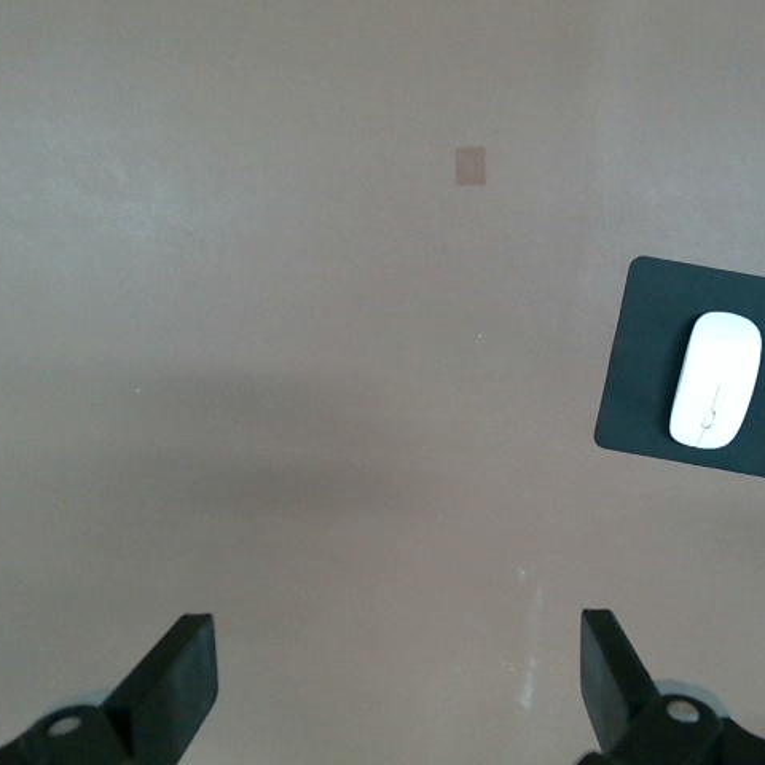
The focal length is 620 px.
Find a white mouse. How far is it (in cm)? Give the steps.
Position in the image: (724, 349)
Endpoints: (700, 447), (734, 314)
Size in pixels = sqrt((734 - 700)^2 + (447 - 314)^2) = 137 px
Real size: about 11.0 cm
Depth = focal length * real size / size in pixels = 620 * 11.0 / 137 = 49.8 cm
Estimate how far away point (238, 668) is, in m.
0.580
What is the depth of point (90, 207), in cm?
52.5
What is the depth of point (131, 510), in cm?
56.4
